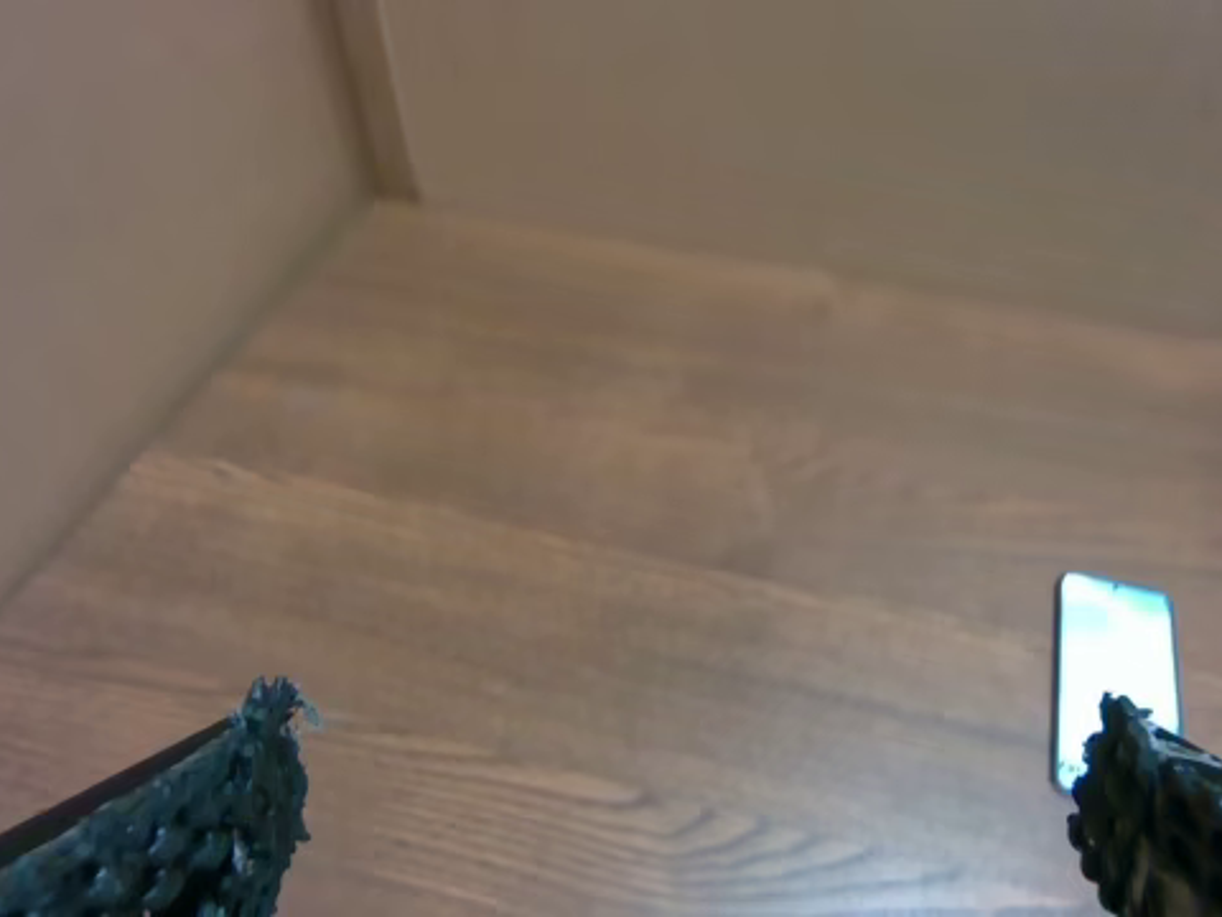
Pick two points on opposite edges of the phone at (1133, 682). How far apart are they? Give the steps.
Real size ≈ 8.1 cm
Edges: (1055, 682), (1177, 682)
Size in pixels = 1177 - 1055 = 122 px
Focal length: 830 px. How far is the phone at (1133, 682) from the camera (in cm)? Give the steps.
Depth = focal length × real size / size in pixels = 830 × 8.1 / 122 = 55.1 cm
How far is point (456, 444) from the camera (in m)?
0.667
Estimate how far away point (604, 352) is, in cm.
74.2
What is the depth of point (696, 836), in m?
0.474
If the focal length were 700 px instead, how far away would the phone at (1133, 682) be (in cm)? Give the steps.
Depth = focal length × real size / size in pixels = 700 × 8.1 / 122 = 46.5 cm
